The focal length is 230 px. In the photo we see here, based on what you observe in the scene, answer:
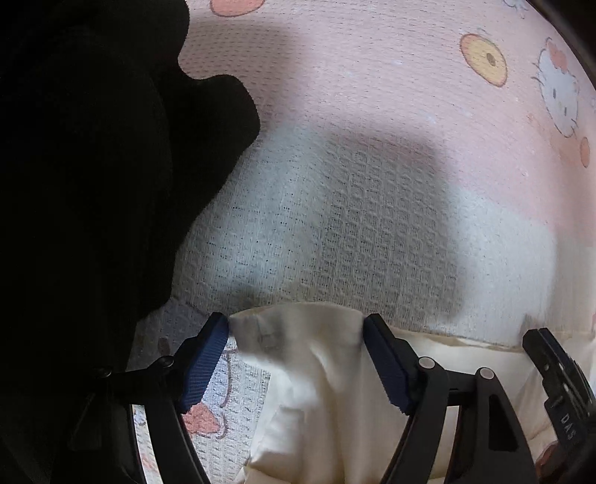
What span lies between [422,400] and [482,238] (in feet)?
0.490

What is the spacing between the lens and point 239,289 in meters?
0.141

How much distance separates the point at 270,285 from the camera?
14.0 cm

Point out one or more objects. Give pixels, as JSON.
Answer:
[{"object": "cream garment", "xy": [320, 391]}, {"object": "black cloth mass", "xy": [93, 186]}]

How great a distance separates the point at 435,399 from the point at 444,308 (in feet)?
0.336

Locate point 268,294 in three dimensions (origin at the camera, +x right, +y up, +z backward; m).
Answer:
(-0.017, -0.027, -0.140)

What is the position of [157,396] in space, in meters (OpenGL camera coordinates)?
(-0.044, -0.047, -0.052)

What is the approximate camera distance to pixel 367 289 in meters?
0.137

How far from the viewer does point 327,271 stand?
140 mm

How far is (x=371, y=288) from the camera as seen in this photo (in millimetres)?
137

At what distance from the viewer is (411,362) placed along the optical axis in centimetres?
7.3

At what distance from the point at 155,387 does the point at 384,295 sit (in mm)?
132

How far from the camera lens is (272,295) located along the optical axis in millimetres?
139

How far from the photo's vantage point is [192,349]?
3.15 inches
